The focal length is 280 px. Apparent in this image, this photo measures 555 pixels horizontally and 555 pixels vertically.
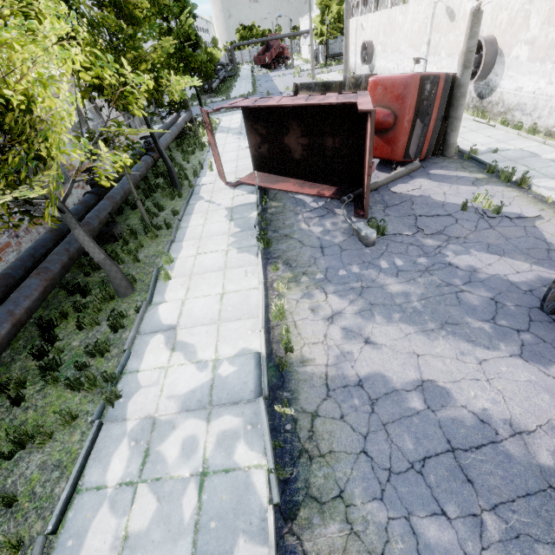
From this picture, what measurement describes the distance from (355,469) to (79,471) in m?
4.29

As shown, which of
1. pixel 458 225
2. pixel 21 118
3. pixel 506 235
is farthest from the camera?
pixel 458 225

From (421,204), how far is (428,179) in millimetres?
2064

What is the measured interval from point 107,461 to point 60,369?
2.73 meters

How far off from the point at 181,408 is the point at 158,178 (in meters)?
13.6

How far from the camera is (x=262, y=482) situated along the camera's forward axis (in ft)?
13.2

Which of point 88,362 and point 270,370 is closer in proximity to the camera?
point 270,370

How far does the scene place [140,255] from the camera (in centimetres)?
931

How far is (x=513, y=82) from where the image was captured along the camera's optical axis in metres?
13.1

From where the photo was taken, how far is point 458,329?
5461mm

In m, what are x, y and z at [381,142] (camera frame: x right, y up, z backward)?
(4.09, 5.32, -10.95)

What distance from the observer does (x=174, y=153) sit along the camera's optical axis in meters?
18.6

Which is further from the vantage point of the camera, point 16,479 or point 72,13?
point 72,13

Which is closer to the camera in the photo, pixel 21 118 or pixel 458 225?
pixel 21 118

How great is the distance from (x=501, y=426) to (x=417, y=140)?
10.5 metres

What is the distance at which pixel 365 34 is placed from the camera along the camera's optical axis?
2883 centimetres

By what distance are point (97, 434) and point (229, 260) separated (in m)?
5.06

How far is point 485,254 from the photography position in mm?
6957

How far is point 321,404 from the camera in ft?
15.5

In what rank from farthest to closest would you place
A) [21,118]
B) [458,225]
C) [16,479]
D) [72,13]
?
[458,225]
[72,13]
[16,479]
[21,118]

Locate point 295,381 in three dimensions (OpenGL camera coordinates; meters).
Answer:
(0.33, -1.91, -5.12)

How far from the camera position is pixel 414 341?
17.7 ft

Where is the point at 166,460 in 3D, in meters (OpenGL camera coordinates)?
(-1.78, -2.91, -4.43)
